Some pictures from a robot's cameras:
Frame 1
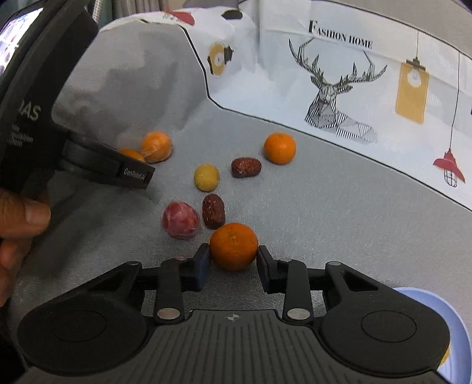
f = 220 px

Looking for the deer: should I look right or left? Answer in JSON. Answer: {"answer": "right"}
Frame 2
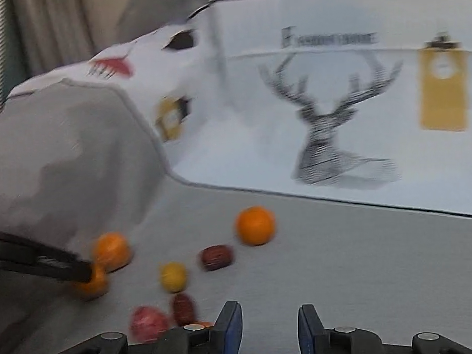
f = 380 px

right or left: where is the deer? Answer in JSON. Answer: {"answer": "right"}
